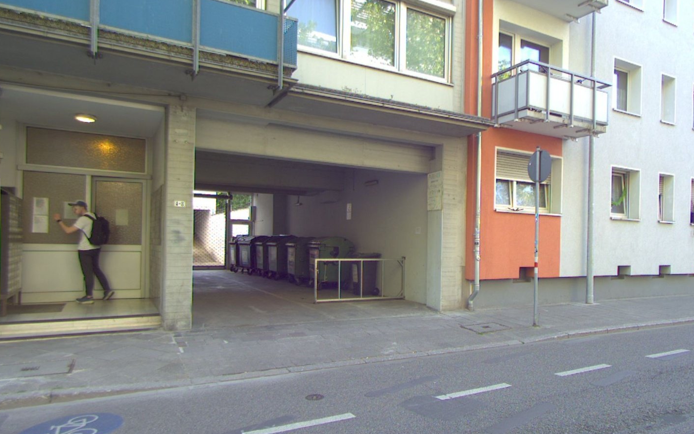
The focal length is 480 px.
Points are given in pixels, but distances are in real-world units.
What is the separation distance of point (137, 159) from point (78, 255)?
2044 mm

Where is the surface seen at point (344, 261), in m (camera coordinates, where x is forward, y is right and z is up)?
(13.48, -0.05, -1.19)

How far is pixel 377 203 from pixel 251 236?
7.38m

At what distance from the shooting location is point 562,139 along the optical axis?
448 inches

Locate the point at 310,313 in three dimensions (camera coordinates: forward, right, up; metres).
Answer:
(8.96, -0.66, -1.71)

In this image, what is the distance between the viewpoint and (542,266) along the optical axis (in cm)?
1100

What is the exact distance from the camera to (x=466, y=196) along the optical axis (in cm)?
1011

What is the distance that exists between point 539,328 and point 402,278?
3.87 m

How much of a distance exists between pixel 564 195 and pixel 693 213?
18.9ft

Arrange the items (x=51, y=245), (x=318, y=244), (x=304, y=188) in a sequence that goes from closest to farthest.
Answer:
(x=51, y=245), (x=318, y=244), (x=304, y=188)

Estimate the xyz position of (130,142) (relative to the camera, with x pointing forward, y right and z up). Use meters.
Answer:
(9.80, -4.16, 1.36)

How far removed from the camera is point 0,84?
7074 millimetres

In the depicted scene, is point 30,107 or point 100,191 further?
point 100,191

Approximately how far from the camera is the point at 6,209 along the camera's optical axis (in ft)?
29.2

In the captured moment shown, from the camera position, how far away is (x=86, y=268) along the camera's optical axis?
9.05m

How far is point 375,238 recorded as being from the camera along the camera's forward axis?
12.7m

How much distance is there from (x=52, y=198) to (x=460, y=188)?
7799 mm

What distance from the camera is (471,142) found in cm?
1011

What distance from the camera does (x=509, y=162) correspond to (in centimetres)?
1101

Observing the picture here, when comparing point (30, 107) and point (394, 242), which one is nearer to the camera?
point (30, 107)

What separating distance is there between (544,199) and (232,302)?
7655 millimetres

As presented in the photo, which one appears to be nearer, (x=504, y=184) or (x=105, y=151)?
(x=105, y=151)

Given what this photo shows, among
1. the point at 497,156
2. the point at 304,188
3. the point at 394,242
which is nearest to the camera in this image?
the point at 497,156
